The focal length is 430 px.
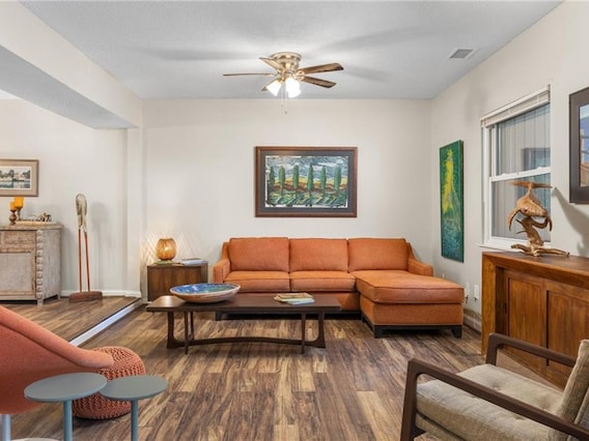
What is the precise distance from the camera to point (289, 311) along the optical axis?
3.51 m

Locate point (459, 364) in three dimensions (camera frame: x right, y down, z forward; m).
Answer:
(1.27, 1.11, 3.29)

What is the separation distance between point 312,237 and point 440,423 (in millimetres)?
3960

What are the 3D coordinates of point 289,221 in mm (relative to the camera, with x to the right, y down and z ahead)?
(-63, 7, 5547)

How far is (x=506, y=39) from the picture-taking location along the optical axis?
3646 mm

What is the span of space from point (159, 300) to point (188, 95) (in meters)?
2.84

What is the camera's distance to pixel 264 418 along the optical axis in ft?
7.91

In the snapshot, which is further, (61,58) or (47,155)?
(47,155)

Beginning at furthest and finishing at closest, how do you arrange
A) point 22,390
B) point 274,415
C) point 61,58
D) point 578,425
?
point 61,58
point 274,415
point 22,390
point 578,425

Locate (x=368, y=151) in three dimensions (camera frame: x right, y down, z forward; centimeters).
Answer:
(97, -90, 556)

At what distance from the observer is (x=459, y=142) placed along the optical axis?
15.4 feet

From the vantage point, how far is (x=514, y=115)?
370cm

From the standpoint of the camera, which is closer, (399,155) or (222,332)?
(222,332)

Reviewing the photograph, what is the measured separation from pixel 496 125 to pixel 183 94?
3.59 metres

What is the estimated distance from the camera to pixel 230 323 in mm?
4504

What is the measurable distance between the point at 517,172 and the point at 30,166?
5.68 meters

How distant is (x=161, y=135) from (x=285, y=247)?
2.19 meters

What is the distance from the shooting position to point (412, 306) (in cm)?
404

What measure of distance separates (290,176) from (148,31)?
2.57 meters

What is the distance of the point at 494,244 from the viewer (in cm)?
406

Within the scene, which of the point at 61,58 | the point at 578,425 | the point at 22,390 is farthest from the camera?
the point at 61,58

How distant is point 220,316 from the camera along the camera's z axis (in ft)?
15.3

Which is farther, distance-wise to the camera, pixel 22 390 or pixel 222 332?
pixel 222 332
